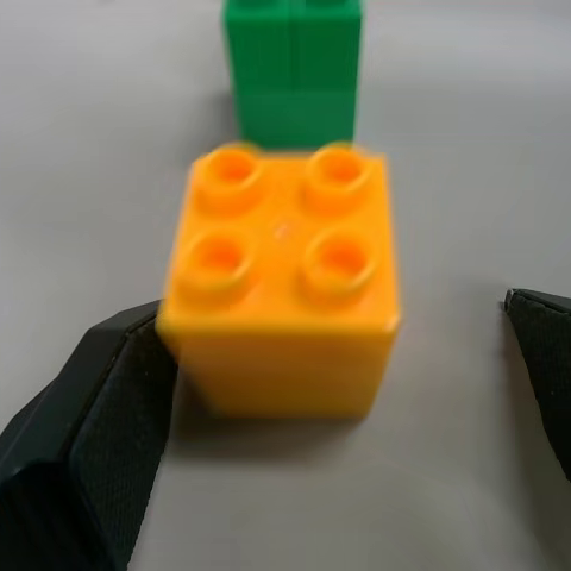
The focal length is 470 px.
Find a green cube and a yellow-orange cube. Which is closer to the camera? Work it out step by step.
Green cube: pixel (259, 24), depth ≈ 10.2 cm
Yellow-orange cube: pixel (280, 314), depth ≈ 6.5 cm
Depths: 6.5 < 10.2
Closer: yellow-orange cube
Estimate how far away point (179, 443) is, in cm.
8.7
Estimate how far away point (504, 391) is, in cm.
9.2
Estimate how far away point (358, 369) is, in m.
0.073
